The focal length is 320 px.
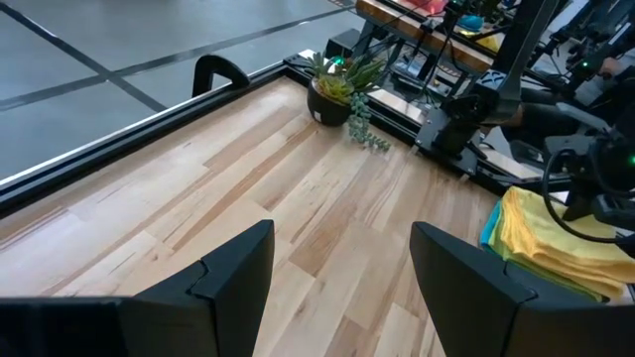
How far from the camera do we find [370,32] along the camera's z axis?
5.283 ft

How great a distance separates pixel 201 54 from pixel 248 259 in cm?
257.5

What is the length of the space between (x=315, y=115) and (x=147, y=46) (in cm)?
213.8

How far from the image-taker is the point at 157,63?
6.763 feet

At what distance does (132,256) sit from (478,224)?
19.26 inches

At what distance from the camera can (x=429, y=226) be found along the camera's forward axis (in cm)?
9.9

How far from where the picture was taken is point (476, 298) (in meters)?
0.070

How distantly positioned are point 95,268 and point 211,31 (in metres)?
2.772

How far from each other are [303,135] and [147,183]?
25.4 cm

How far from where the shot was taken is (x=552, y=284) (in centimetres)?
6.5

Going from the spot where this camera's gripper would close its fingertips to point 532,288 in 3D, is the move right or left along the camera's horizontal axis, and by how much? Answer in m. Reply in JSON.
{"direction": "right", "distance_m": 0.032}

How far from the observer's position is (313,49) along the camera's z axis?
3047 mm

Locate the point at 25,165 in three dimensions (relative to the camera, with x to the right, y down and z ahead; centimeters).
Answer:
(-117.0, -6.4, 126.4)

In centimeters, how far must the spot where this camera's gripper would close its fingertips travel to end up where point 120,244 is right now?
29.2

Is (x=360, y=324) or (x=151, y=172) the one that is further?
(x=151, y=172)

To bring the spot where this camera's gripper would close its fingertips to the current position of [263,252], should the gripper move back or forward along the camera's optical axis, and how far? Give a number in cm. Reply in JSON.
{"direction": "back", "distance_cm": 2.0}

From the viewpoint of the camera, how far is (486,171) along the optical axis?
23.93 inches

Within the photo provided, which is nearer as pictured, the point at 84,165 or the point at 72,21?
the point at 84,165

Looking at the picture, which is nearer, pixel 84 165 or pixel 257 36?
pixel 84 165

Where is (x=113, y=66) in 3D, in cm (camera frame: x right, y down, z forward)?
(-122.5, -68.0, 189.3)

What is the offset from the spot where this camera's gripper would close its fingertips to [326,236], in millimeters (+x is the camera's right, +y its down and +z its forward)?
(-1, 50, 294)

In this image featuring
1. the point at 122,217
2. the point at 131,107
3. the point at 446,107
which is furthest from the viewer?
the point at 131,107

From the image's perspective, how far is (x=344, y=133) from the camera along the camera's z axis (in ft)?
1.922

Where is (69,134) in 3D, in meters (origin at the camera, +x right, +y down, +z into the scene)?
(-1.132, -0.212, 1.442)

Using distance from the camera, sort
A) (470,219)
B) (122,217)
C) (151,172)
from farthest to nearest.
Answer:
(470,219), (151,172), (122,217)

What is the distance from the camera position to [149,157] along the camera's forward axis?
0.400m

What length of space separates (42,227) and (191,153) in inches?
7.02
